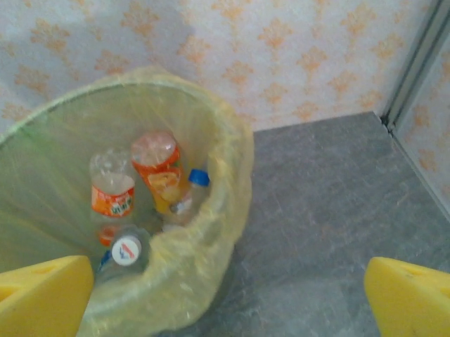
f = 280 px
Is 'go right' good advice for getting the gripper to the white-capped bottle at (126, 249), judging by the camera view? Answer: no
For someone being photographed and looking back at this camera, is the white-capped bottle at (126, 249) on their right or left? Answer: right
